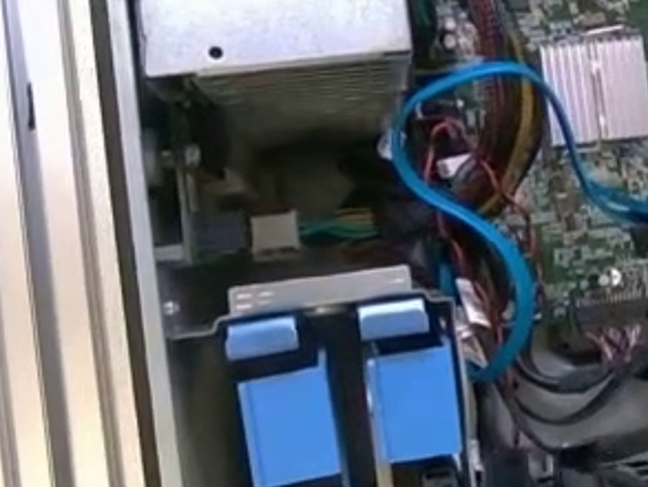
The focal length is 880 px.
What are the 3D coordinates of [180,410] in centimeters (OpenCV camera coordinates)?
(-3.2, 3.8, 21.1)

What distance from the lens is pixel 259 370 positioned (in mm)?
216

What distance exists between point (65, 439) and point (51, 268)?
6.6 cm

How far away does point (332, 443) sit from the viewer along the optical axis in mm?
215

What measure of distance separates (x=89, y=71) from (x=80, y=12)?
25 millimetres

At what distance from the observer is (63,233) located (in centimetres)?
36.5

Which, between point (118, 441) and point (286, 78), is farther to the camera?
point (118, 441)

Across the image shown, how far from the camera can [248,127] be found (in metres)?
0.278

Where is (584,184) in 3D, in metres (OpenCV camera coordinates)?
(0.106, -0.024, 0.346)

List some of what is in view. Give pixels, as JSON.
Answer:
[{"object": "looping blue cable", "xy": [494, 237]}]

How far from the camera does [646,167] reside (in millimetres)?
350

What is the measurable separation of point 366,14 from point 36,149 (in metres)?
0.201

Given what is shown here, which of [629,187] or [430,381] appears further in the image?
[629,187]

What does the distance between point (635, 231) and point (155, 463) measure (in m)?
0.225

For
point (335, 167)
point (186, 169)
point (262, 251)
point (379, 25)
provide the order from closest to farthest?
1. point (379, 25)
2. point (186, 169)
3. point (262, 251)
4. point (335, 167)

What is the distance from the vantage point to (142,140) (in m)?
0.208

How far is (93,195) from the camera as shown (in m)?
0.365

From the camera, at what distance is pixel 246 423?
21.4cm
